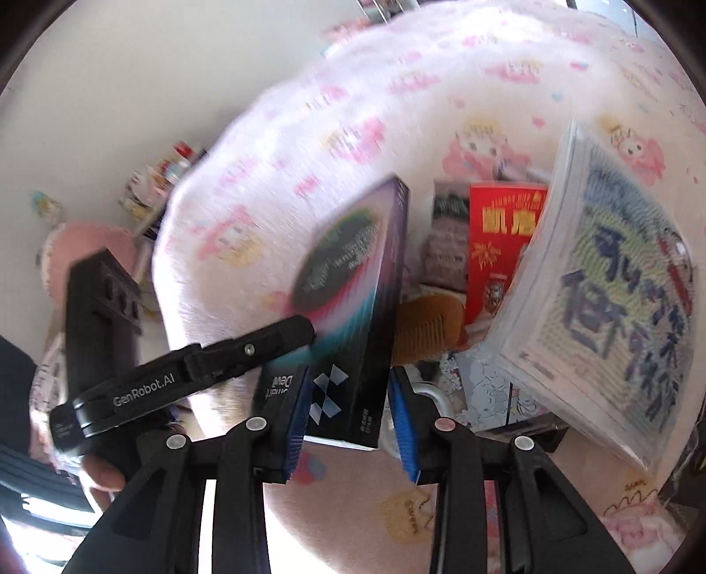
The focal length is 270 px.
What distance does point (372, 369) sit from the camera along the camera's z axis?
117mm

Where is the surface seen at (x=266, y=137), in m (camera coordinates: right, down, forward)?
(-0.157, -0.308, 0.427)

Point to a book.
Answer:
(608, 286)

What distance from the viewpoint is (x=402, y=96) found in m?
0.31

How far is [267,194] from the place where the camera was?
333 millimetres

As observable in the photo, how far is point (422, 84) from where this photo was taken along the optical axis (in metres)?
0.30

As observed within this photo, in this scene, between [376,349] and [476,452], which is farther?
[376,349]

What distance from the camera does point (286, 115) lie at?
0.44 m

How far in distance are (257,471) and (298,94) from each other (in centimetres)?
67.2

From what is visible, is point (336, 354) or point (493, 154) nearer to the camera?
point (336, 354)

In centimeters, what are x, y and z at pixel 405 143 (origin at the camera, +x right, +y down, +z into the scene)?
(6.2, -17.8, 26.6)

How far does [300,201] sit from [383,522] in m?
0.33

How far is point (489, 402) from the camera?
0.15 meters

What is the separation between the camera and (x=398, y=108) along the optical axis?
0.30m

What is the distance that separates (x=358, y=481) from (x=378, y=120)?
0.40 meters

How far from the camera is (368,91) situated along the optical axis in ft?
1.16

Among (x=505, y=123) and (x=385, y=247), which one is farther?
(x=505, y=123)

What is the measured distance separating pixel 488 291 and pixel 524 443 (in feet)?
0.35
